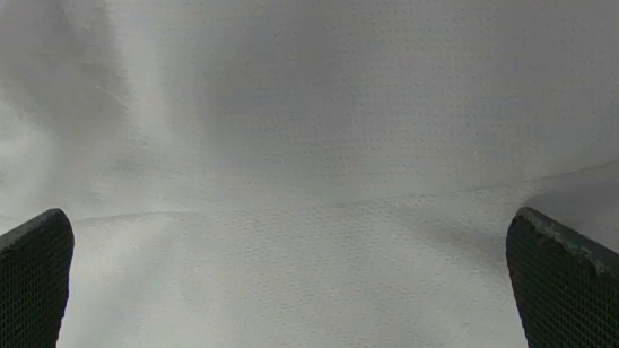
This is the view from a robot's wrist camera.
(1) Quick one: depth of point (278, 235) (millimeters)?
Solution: 186 millimeters
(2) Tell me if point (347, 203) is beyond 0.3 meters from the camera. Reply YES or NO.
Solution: NO
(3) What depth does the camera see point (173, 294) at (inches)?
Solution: 8.3 inches
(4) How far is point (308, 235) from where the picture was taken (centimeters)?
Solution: 18.2 centimeters
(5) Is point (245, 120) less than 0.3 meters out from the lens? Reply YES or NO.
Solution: YES
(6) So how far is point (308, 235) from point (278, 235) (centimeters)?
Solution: 0.8 centimeters
